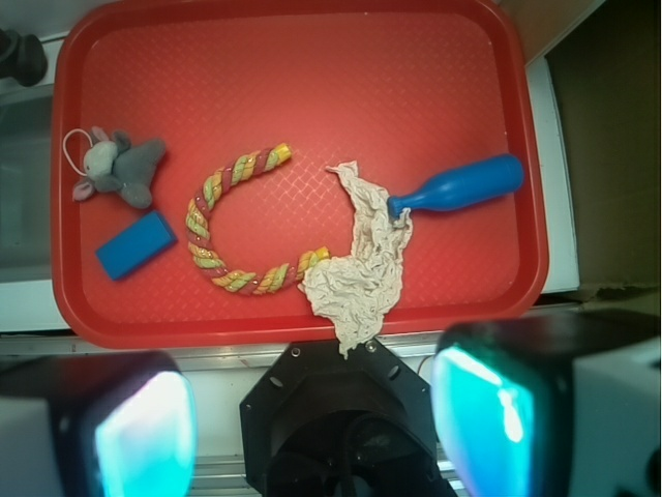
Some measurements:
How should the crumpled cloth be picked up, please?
Pinch a raised fold gently.
Please give distance of the point at column 471, row 59 from the point at column 293, row 230. Measure in cm.
about 21.5 centimeters
Could you tell me how far apart the gray animal at column 119, row 166 and the point at column 24, row 320 really are (cm)?
about 17.1 centimeters
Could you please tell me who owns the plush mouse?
Sorry, the photo can't show that.
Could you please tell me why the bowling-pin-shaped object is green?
Actually, the bowling-pin-shaped object is blue, not green.
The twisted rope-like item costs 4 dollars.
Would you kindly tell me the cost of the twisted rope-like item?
It costs 4 dollars.
